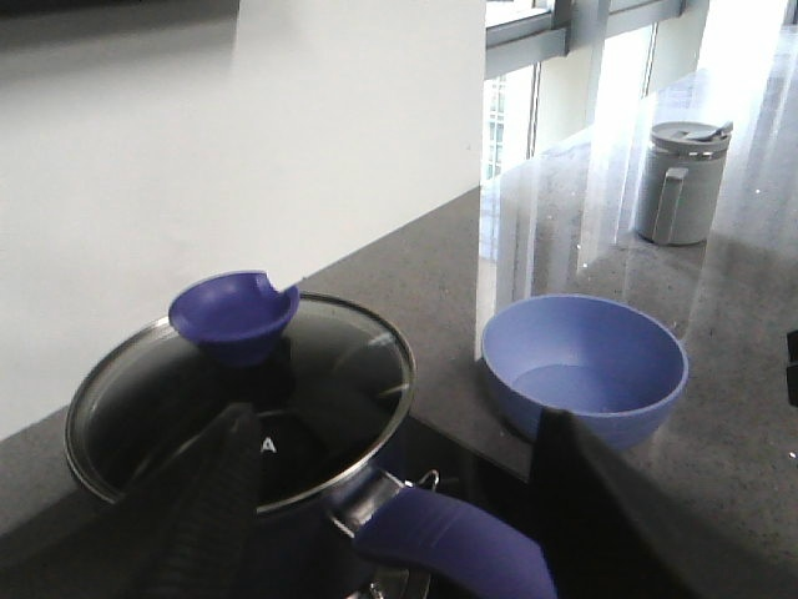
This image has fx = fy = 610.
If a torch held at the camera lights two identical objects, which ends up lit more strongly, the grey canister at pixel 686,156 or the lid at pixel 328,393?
the lid
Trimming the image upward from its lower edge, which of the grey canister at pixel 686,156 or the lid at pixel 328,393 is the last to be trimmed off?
the grey canister
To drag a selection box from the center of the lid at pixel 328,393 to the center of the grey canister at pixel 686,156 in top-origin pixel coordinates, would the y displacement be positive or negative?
negative
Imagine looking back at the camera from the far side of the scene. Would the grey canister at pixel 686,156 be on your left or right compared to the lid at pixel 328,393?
left
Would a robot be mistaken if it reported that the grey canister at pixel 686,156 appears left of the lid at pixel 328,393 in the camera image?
yes
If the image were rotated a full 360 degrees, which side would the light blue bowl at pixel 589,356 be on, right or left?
right
